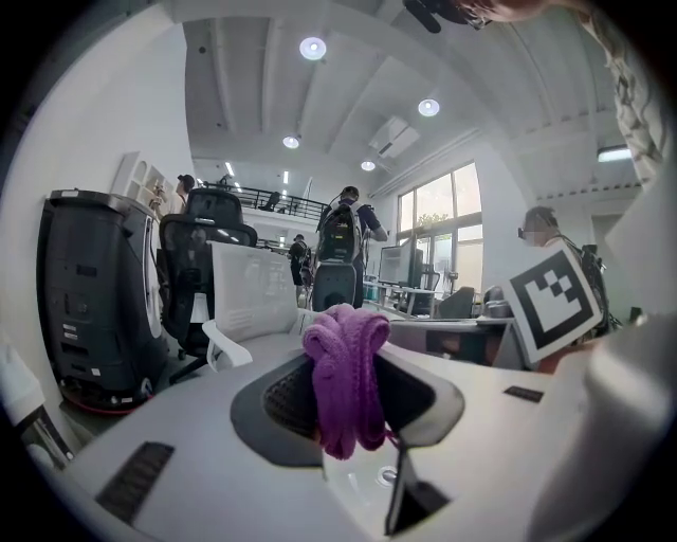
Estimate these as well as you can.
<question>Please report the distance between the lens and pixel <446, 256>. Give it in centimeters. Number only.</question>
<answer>411.9</answer>
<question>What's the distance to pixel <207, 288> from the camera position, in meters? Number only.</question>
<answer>0.660</answer>
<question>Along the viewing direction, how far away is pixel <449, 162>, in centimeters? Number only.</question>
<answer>367.4</answer>
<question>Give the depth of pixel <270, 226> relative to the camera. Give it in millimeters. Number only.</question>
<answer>5280</answer>
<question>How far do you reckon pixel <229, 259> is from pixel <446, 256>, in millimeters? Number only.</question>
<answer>4999</answer>
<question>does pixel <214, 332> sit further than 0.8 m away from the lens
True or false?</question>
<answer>false</answer>
